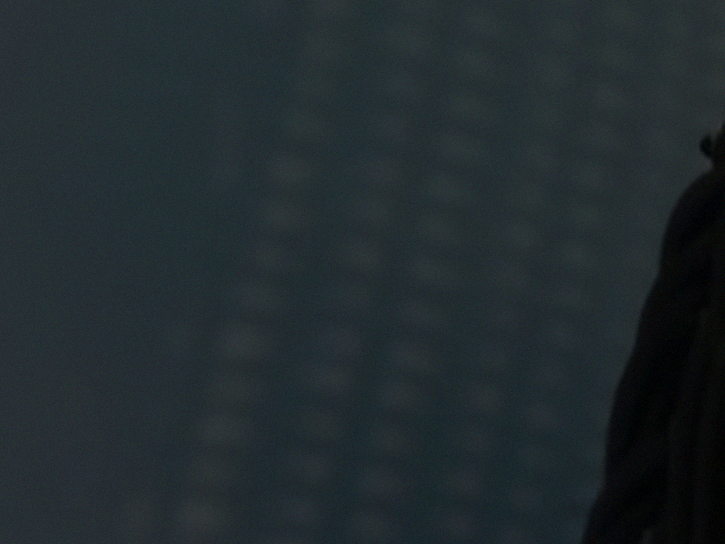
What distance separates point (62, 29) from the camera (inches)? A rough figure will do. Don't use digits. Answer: nine inches
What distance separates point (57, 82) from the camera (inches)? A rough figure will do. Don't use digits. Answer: nine inches
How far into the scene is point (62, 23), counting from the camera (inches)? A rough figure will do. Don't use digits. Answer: nine inches
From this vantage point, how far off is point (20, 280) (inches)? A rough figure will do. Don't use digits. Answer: nine inches
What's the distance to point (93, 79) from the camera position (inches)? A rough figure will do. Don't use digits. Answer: ten inches
